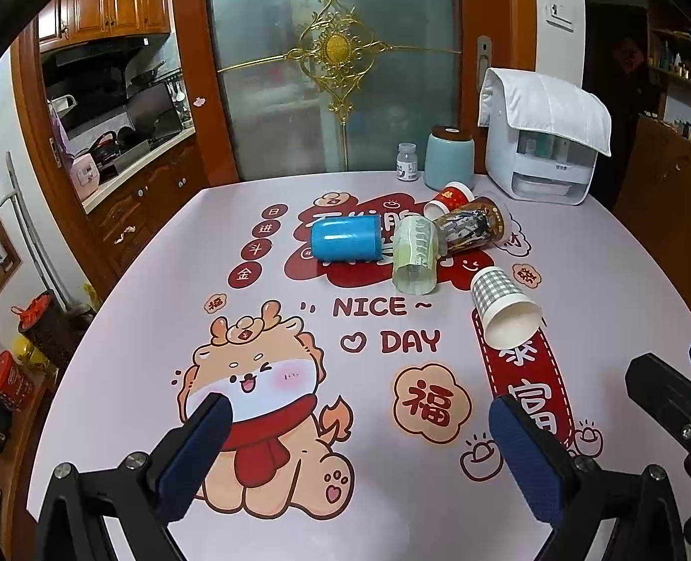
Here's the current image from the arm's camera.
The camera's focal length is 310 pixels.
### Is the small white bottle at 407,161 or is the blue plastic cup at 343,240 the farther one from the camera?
the small white bottle

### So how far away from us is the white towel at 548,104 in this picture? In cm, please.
about 43.4 cm

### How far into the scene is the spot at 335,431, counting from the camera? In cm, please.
about 26.8 cm

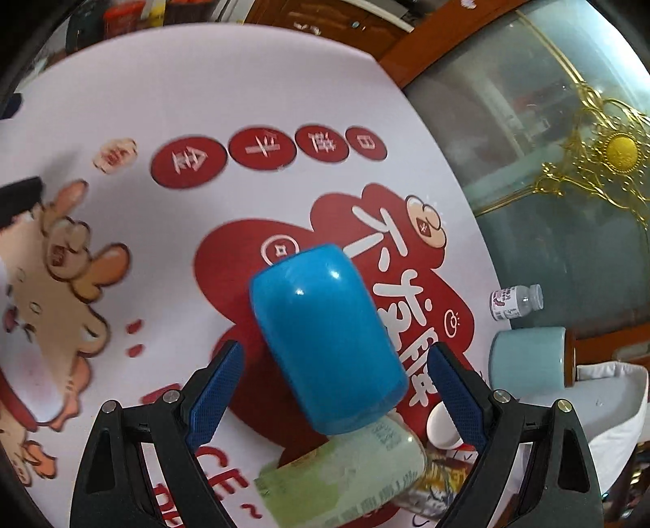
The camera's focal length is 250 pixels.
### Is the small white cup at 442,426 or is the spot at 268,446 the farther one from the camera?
the small white cup at 442,426

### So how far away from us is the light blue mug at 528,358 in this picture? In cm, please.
about 23.8 cm

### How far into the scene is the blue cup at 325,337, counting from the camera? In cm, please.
about 11.5 cm

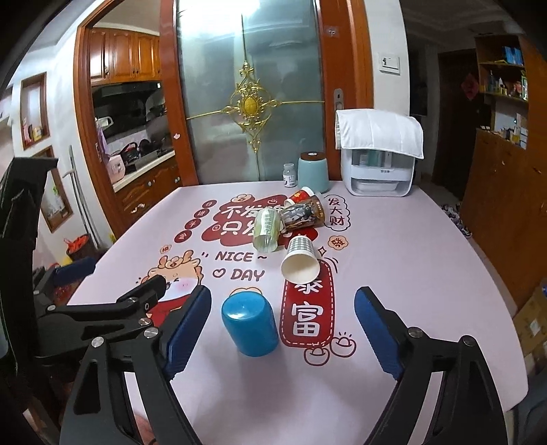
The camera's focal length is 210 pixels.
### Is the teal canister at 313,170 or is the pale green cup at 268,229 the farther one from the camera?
the teal canister

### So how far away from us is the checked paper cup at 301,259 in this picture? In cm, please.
about 38.9 cm

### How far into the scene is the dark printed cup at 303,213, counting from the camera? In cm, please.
about 52.2 cm

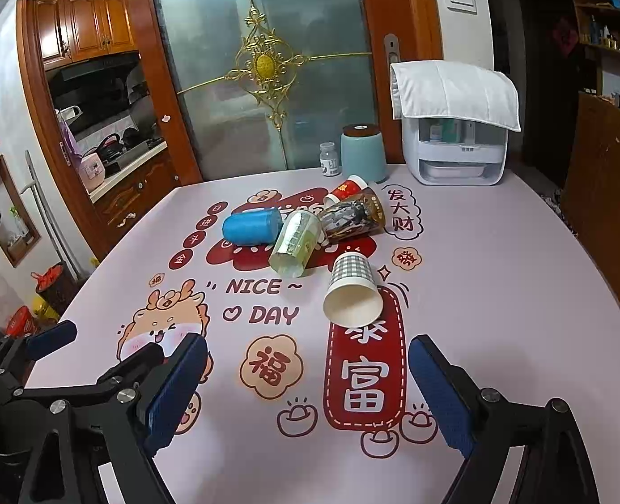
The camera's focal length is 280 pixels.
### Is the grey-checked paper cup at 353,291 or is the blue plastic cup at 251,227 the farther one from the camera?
the blue plastic cup

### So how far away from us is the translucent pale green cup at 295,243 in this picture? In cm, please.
about 41.6 cm

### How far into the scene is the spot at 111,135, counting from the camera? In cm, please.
about 141.1 cm

